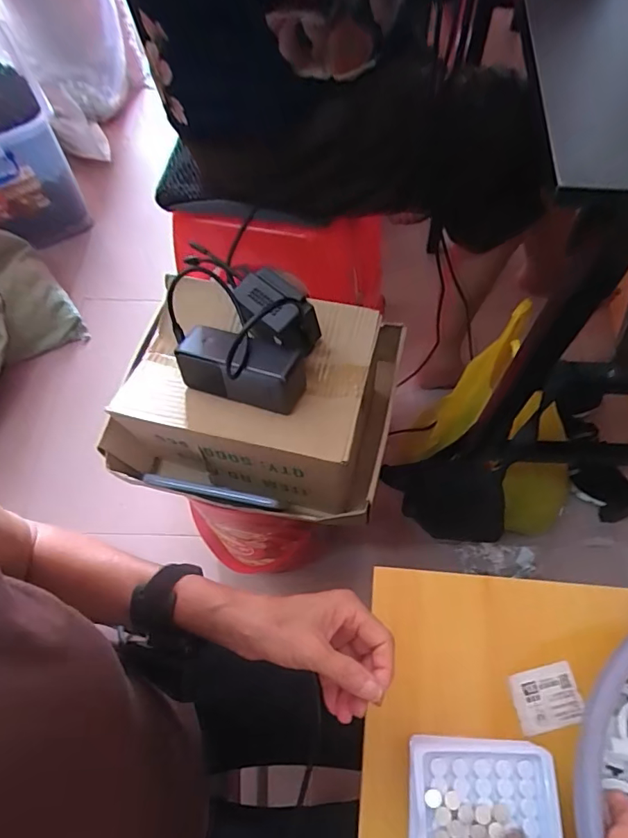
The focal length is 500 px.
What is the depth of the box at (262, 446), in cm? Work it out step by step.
Endpoints: (113, 398), (385, 449)
Real size ≈ 33.7 cm
Size in pixels = √((385 − 113)² + (449 − 398)²) = 277 px
Distance = focal length × real size ÷ size in pixels = 500 × 33.7 ÷ 277 = 60.8 cm
